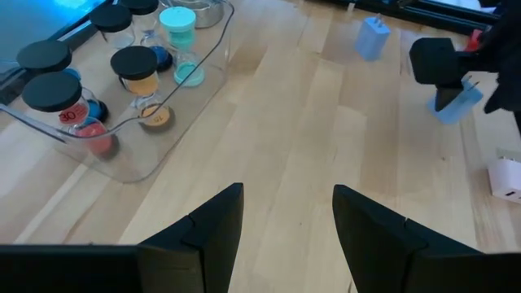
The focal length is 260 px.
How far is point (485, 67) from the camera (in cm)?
29.1
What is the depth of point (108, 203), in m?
0.290
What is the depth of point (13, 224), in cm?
27.1
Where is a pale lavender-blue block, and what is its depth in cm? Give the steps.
Pixel: (375, 32)
Edges: (359, 34), (384, 44)
Span in the image = sqrt((384 - 359)^2 + (44 - 34)^2) = 27 px
Real span ≈ 4.7 cm
Depth = focal length * real span / span in the image = 260 * 4.7 / 27 = 45.3 cm
